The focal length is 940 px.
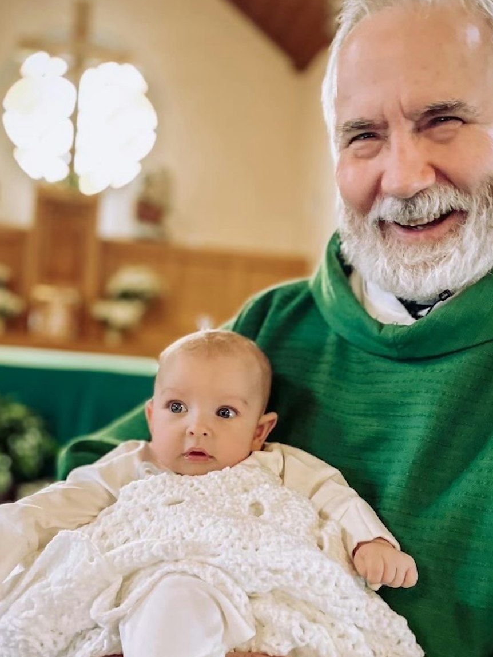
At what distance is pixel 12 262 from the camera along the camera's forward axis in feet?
26.3

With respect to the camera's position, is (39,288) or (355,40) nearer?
(355,40)

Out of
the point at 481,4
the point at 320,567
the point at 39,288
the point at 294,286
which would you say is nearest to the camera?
the point at 320,567

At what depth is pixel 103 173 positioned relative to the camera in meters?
8.38

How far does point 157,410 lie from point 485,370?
54 cm

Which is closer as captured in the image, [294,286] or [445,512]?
[445,512]

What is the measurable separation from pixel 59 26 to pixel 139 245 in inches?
85.8

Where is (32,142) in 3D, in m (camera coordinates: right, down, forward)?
(-1.90, -1.65, 8.37)

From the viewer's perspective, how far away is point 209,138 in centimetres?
874

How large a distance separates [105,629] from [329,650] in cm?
31

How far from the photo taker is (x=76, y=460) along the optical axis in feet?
5.88

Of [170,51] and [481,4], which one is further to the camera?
[170,51]

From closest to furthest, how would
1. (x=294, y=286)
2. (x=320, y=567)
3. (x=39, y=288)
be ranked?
(x=320, y=567), (x=294, y=286), (x=39, y=288)

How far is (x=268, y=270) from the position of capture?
27.7ft

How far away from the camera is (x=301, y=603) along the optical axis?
130 centimetres

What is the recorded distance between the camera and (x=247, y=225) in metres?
8.86

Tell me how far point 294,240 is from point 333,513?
7.53 m

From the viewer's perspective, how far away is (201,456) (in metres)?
1.51

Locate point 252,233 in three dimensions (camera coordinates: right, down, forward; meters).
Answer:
(0.06, -0.90, 8.87)

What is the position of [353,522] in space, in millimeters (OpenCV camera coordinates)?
(163, 296, 1422)

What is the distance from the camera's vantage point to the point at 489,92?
1.53 meters

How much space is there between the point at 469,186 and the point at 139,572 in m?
0.80

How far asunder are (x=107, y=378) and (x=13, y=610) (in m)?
3.01
